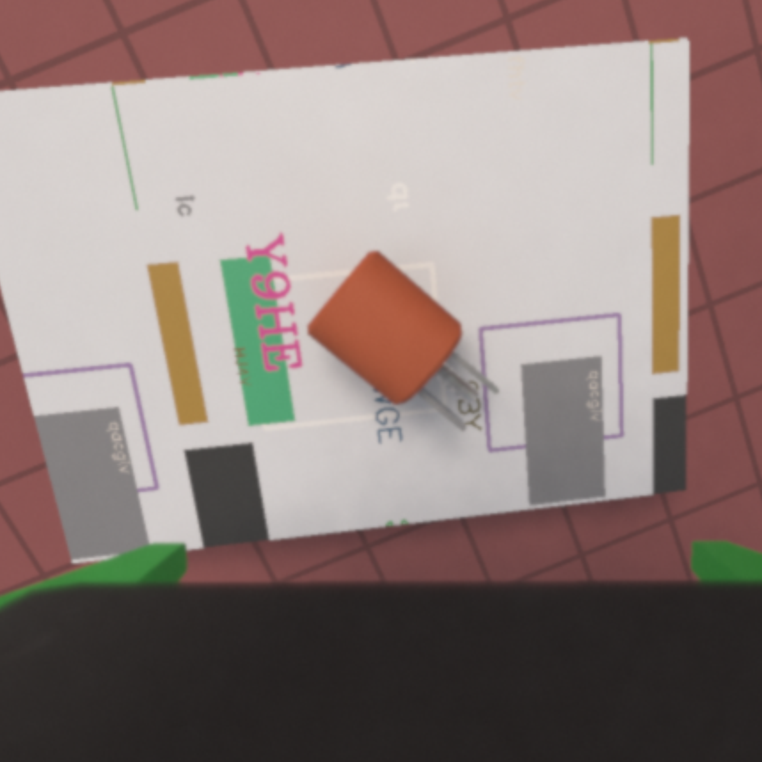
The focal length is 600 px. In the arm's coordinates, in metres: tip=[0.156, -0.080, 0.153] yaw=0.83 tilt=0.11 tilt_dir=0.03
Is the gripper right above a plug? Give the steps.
Plug: pixel (395, 336)
Where the gripper would land: (420, 444)
Offset right in the picture ≈ -0.006 m
Offset up in the picture ≈ 0.038 m
Picture right, in the arm's axes = (cos(yaw), sin(yaw)) = (cos(0.83), sin(0.83)) = (0.675, 0.738)
Picture up, in the arm's axes = (-sin(yaw), cos(yaw)) = (-0.738, 0.675)
Move = offset right * picture right + offset up * picture up = -0.006 * (0.675, 0.738) + 0.038 * (-0.738, 0.675) = (-0.032, 0.021) m
Target = tip + move = (0.156, -0.080) + (-0.032, 0.021) = (0.124, -0.059) m
Distance to move = sqrt((-0.032)^2 + 0.021^2) = 0.038 m
Lined up (within 0.02 m)? 0.038 >= 0.02, so no
